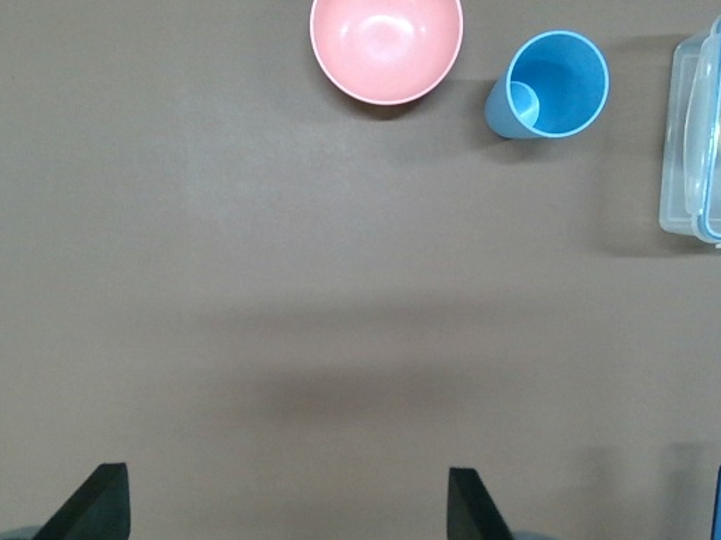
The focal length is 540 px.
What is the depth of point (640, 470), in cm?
58.0
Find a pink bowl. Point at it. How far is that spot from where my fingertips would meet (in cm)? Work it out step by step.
Where the fingertips would meet: at (293, 479), depth ~ 16.4 cm
Pink bowl: at (385, 24), depth ~ 51.0 cm
Forward = object depth - fingertip depth = 51.0 - 16.4 = 34.6 cm
Right of the fingertips ~ 6.4 cm
Down from the fingertips ~ -30.2 cm
Total distance = sqrt(forward**2 + right**2 + down**2) = sqrt(34.6**2 + 6.4**2 + (-30.2)**2) = 46.4 cm
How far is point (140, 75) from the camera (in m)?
0.53
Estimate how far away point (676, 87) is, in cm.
52.6
